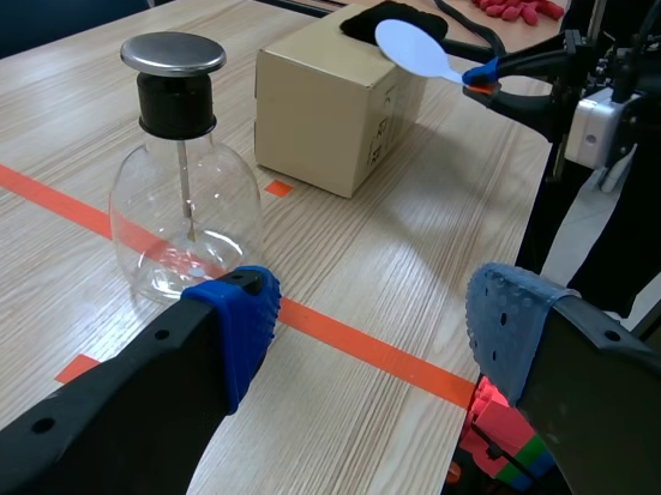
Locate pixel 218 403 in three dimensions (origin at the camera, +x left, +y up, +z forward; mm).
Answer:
(27, -38, 112)

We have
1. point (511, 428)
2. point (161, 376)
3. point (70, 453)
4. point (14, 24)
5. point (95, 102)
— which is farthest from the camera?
point (14, 24)

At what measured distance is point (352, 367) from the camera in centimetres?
29.1

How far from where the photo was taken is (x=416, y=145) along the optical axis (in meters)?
0.497

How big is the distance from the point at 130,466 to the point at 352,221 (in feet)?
1.068

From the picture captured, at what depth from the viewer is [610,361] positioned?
0.272 feet

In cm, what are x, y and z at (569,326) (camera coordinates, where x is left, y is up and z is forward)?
(-4.9, -1.6, 9.4)

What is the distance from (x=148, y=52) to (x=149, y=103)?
0.95 inches

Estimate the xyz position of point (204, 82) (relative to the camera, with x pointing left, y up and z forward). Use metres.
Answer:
(0.063, 0.083, 0.240)

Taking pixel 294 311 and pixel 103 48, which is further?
pixel 103 48

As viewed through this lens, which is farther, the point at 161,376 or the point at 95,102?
the point at 95,102

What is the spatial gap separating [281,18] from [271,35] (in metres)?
0.074

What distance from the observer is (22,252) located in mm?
332

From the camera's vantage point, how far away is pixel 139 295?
0.315 m

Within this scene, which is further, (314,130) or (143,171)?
(314,130)

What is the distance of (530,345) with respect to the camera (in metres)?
0.106

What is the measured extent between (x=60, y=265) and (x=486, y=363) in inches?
12.05

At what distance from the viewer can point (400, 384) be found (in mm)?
285

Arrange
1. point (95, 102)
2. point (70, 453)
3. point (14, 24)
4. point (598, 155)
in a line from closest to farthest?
point (70, 453) → point (598, 155) → point (95, 102) → point (14, 24)

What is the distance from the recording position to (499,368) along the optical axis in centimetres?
12.1

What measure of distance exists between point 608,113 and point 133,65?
0.270m

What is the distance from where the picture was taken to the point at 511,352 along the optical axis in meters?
0.114

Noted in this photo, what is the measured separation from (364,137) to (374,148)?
4.5 cm
